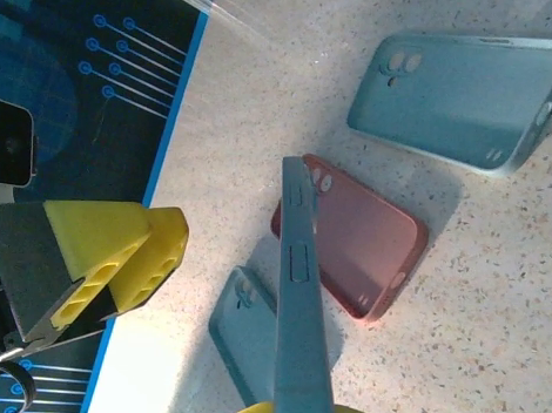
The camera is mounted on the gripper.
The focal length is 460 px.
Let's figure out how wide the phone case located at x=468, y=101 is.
7.6 cm
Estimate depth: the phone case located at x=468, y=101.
27.2 cm
